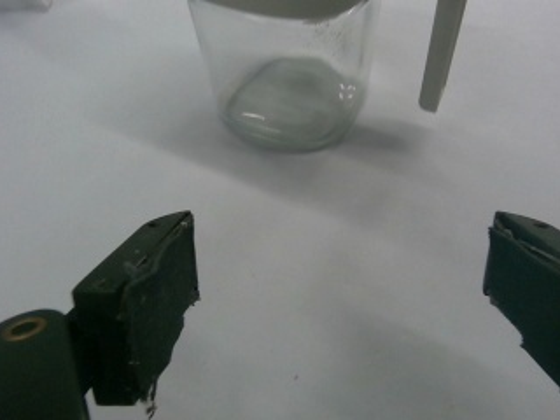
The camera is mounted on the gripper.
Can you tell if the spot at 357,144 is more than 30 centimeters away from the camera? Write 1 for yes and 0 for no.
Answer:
0
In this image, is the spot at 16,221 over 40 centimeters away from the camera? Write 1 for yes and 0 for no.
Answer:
0
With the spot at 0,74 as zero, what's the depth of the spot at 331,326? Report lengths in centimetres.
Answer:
-10.0 centimeters
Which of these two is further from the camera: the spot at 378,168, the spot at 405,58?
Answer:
the spot at 405,58
